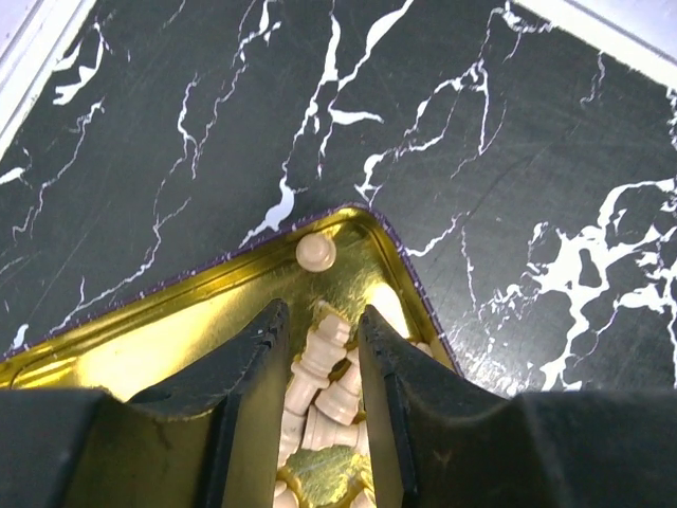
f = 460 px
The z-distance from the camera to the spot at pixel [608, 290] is 19.8cm.
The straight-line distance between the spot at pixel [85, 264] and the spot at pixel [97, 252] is 0.7cm.
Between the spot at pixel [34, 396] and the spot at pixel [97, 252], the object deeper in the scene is the spot at pixel [97, 252].
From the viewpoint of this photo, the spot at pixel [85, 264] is 19.4cm away.
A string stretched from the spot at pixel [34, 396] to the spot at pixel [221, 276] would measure 16.2cm.
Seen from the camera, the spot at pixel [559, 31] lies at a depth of 20.3cm.
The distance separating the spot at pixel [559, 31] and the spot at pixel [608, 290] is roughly 11.6cm.
